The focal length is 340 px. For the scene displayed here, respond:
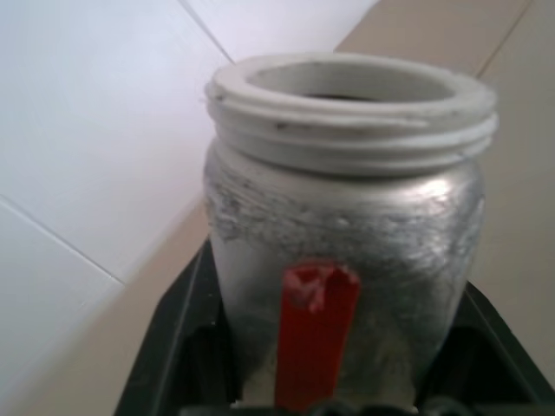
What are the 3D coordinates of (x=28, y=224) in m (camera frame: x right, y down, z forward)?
(-0.312, 0.019, 0.423)

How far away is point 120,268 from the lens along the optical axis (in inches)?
19.99

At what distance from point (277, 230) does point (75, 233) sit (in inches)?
19.23

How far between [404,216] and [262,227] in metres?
0.02

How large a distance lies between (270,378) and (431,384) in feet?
0.10

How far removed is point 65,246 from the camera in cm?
45.7

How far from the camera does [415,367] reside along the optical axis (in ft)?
0.20

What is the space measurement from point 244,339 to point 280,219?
2.3cm

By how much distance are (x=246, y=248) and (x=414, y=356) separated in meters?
0.04

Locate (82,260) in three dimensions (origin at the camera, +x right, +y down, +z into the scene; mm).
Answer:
(-274, 72, 477)

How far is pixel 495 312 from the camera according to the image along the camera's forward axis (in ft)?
0.21

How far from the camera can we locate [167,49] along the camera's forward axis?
1.500ft

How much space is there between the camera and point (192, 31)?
47.0 centimetres

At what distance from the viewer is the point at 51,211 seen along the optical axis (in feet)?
1.42

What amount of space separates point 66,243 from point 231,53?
360mm

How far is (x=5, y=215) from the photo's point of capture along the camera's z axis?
40.6cm

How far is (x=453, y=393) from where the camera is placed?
0.206ft

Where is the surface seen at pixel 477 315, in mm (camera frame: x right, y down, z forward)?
(37, 20, 63)
